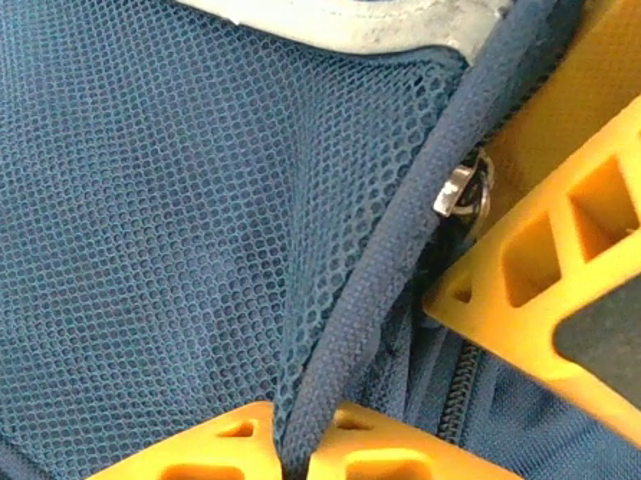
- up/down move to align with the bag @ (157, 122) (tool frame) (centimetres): up by 4.0
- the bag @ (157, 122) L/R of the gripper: left
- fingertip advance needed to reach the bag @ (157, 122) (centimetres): 4.1
